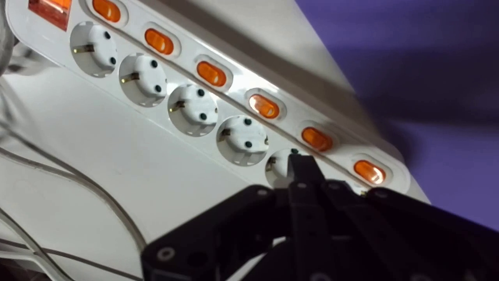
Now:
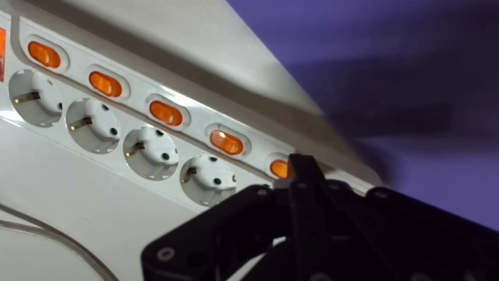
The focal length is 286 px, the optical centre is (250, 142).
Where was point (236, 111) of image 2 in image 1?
[275, 79]
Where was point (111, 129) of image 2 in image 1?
[156, 86]
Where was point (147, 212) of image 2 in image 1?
[176, 170]
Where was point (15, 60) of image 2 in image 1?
[80, 11]
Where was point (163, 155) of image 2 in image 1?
[201, 115]
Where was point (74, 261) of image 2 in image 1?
[102, 209]
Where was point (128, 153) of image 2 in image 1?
[171, 109]
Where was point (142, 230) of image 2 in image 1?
[168, 186]
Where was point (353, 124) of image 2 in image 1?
[382, 103]
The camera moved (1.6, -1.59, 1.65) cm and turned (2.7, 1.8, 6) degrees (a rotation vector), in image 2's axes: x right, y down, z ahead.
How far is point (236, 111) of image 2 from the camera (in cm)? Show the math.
Match in image 1: (275, 79)
Lens distortion: small
With the camera's turn undone = (275, 79) rotated by (-2.7, -1.8, -6) degrees = (260, 91)
Disparity in x = 260 − 236 = 24 px
Pixels from centre = 260 − 250 = 10 px
Depth = (focal length × move right − pixels from centre × move ahead) / disparity = (286 × 1.6 − 10 × 1.65) / 24 = (457.6 − 16.5) / 24 = 441.1 / 24 = 18.4 cm
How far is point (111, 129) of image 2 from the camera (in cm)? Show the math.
Match in image 1: (156, 86)
Lens distortion: small
With the camera's turn undone = (156, 86) rotated by (-2.7, -1.8, -6) degrees = (142, 110)
Disparity in x = 142 − 111 = 31 px
Pixels from centre = 142 − 250 = -108 px
Depth = (focal length × move right − pixels from centre × move ahead) / disparity = (286 × 1.6 − (-108) × 1.65) / 31 = (457.6 − (-178.2)) / 31 = 635.8 / 31 = 20.5 cm
